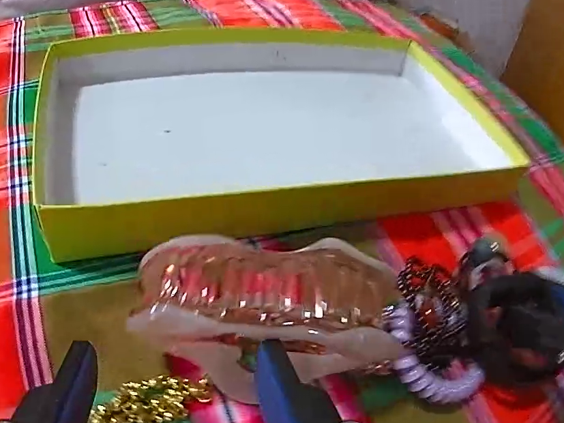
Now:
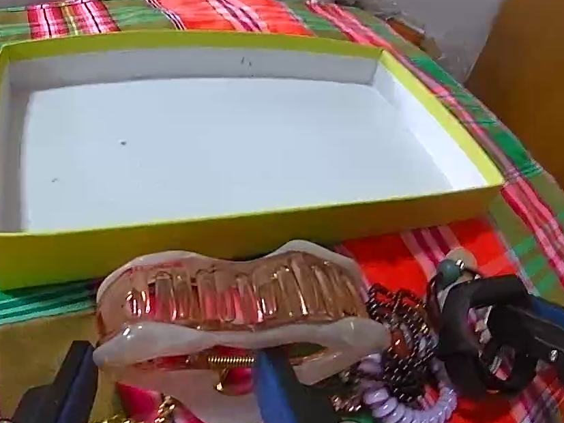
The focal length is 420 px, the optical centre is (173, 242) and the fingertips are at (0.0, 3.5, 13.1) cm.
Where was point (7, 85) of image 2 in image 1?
[55, 81]
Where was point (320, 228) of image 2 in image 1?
[355, 205]
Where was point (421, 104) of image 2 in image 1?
[449, 93]
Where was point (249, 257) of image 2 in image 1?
[286, 232]
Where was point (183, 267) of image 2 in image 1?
[215, 253]
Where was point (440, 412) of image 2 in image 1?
[469, 383]
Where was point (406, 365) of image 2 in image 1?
[435, 335]
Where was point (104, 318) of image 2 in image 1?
[144, 290]
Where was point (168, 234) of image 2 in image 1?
[210, 207]
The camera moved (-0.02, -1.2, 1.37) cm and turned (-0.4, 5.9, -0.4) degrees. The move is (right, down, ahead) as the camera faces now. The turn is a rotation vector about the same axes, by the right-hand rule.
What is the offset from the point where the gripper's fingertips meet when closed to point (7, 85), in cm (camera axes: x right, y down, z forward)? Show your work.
Same point in image 1: (55, 81)
Lens distortion: too large to triangulate
Depth ≈ 21.8 cm
Right of the camera ≈ -9.7 cm
Down from the camera ≈ -9.1 cm
Offset = (right, down, depth) - fingertips = (-9.7, -9.1, 21.8) - (0.0, 3.5, 13.1) = (-9.7, -12.6, 8.7) cm
Is that point where the fingertips would close? no
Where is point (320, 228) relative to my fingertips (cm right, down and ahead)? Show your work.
Same point in image 1: (355, 205)
Lens distortion: too large to triangulate
Depth ≈ 17.5 cm
Right of the camera ≈ 6.4 cm
Down from the camera ≈ -0.6 cm
Offset = (right, down, depth) - fingertips = (6.4, -0.6, 17.5) - (0.0, 3.5, 13.1) = (6.4, -4.1, 4.4) cm
Is that point where the fingertips would close? no
